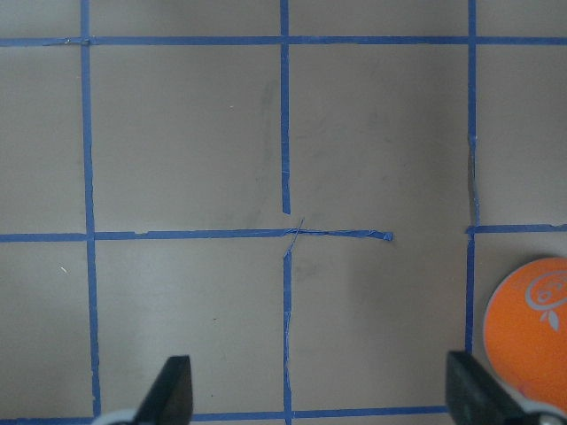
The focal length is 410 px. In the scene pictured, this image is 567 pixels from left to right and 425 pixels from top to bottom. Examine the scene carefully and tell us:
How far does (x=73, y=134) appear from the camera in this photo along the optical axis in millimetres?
502

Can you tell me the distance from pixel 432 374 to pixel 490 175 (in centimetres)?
26.9

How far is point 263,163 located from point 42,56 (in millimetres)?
296

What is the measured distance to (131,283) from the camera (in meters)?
0.515

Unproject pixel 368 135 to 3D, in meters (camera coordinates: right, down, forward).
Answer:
(0.105, -0.099, 0.516)

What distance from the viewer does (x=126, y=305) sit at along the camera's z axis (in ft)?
1.693

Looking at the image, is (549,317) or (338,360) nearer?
(549,317)

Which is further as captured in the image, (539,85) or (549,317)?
(539,85)

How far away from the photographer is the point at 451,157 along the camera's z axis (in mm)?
522

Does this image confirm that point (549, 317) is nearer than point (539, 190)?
Yes

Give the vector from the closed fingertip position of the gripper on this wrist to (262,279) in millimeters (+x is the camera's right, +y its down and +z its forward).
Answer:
(-40, 25, 360)

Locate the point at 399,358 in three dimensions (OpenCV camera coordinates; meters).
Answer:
(0.148, 0.187, 0.533)

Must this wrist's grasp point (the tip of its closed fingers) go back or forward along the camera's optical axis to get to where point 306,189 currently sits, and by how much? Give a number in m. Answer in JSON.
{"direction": "forward", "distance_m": 0.356}

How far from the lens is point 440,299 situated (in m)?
0.531

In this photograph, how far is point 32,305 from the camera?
512mm

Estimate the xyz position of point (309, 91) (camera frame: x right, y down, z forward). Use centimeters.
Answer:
(3.1, -15.2, 51.0)

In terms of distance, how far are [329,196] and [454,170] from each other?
16.4 cm

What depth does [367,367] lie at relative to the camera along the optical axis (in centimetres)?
53.2

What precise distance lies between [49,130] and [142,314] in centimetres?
25.4

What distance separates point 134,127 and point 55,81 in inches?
4.32

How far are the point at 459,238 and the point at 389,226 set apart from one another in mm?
93

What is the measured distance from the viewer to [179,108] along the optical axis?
50.5 cm

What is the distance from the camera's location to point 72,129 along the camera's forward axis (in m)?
0.502

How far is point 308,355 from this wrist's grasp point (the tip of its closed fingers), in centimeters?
38.9

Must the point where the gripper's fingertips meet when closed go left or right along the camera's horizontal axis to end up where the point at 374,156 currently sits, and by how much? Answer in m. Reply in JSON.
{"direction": "right", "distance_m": 0.100}
